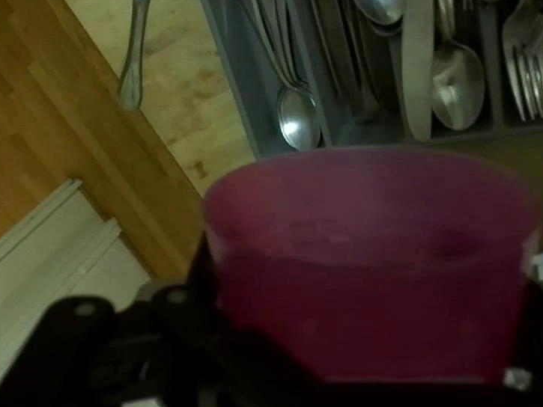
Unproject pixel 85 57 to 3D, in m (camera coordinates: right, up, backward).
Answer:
(-0.564, 0.444, -1.627)

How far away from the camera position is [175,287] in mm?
120

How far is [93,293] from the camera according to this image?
6.006ft

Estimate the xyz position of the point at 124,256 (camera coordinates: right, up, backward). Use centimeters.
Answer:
(-54.1, -19.8, -199.2)

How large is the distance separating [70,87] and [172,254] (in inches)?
26.83

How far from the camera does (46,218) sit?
178.9cm

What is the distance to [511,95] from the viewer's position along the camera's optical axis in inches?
15.86

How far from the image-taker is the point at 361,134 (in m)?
0.457

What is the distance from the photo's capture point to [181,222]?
1881 mm

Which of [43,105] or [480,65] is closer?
[480,65]

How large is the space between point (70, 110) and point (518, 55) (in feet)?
5.290

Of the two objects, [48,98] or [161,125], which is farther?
[48,98]

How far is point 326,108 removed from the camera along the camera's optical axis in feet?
1.442

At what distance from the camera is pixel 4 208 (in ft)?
7.095

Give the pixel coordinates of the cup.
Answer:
(372,262)

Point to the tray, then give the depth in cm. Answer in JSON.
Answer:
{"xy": [230, 66], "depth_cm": 43.9}

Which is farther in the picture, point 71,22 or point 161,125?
point 71,22

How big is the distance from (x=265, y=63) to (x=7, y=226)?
208.9 centimetres

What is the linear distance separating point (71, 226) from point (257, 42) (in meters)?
1.572
